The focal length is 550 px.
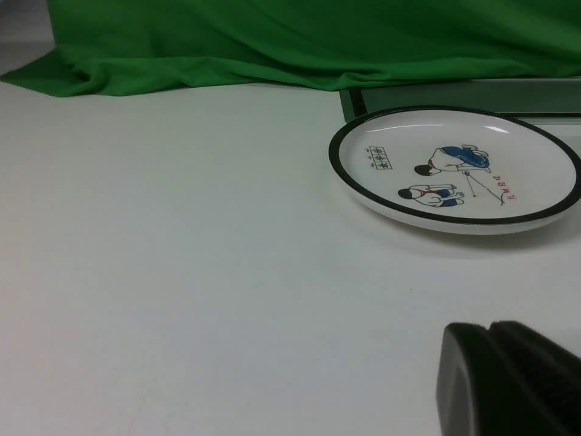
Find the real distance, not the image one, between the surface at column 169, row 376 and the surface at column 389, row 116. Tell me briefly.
30.9cm or so.
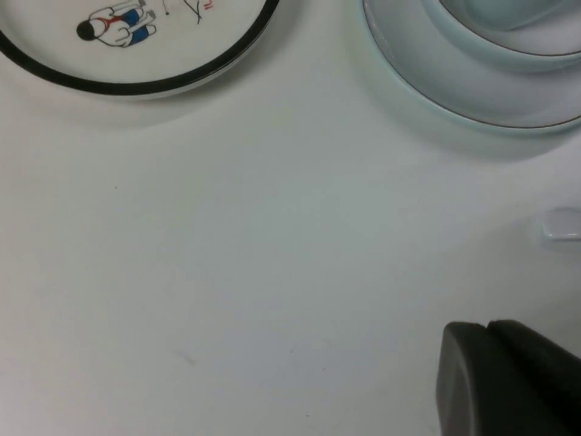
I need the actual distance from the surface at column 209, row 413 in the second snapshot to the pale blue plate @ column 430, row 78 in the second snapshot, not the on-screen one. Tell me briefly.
roughly 23.0cm
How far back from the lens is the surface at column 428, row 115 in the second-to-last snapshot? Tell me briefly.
Around 49.4cm.
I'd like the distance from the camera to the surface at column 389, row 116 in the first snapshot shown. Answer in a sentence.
The depth is 48.7cm.
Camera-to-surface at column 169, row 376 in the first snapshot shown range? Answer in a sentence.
It's 27.6cm away.
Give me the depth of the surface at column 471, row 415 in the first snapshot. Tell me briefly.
Estimated at 8.9cm.
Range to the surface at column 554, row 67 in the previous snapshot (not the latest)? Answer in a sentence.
It's 61.6cm away.
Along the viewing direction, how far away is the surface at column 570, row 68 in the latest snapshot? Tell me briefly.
34.7cm, roughly.
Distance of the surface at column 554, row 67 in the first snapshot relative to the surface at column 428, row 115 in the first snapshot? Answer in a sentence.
That's roughly 22.0cm.
